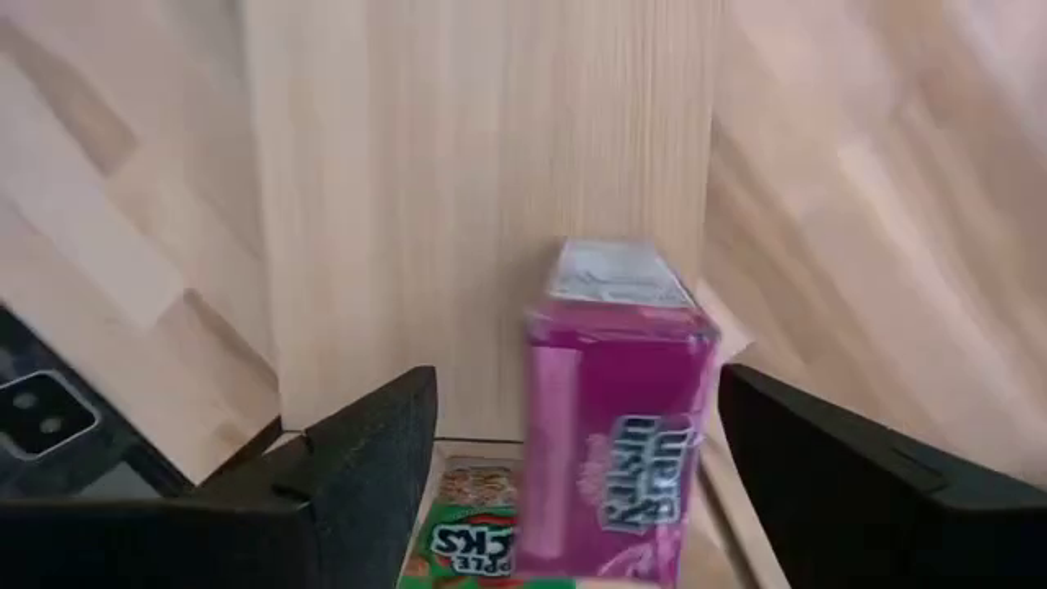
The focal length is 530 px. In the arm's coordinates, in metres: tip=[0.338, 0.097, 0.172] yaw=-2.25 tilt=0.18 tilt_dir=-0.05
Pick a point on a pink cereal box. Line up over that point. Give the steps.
Pink cereal box: at (620, 432)
Spot straight below the gripper: (587, 370)
Offset right in the picture ≈ 0.008 m
Offset up in the picture ≈ -0.016 m
Picture right, in the arm's axes = (cos(yaw), sin(yaw)) = (cos(-2.25), sin(-2.25)) = (-0.628, -0.778)
Picture up, in the arm's axes = (-sin(yaw), cos(yaw)) = (0.778, -0.628)
Move = offset right × picture right + offset up × picture up = 0.008 × (-0.628, -0.778) + (-0.016) × (0.778, -0.628) = (-0.017, 0.004) m
New position = tip + move = (0.338, 0.097) + (-0.017, 0.004) = (0.321, 0.101) m
Length of the move = √((-0.017)² + 0.004²) = 0.017 m
Lined up before moving (within 0.02 m)? 0.017 < 0.02, so yes
